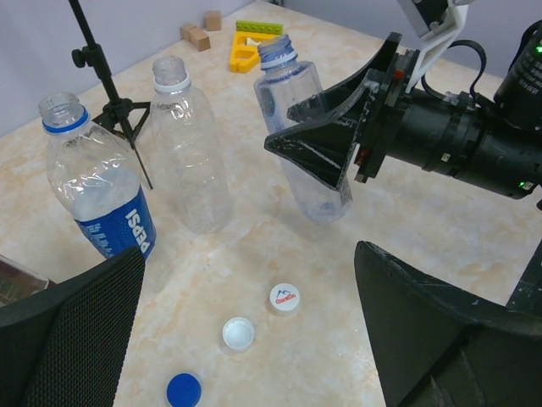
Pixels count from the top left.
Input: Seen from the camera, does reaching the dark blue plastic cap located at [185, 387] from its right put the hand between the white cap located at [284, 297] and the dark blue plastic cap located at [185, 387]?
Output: Yes.
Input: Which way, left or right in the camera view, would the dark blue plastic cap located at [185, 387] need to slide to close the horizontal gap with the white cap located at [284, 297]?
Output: Right.
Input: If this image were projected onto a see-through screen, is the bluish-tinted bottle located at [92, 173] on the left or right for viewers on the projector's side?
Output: Left.
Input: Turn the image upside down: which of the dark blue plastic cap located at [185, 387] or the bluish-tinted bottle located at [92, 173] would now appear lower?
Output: The bluish-tinted bottle.
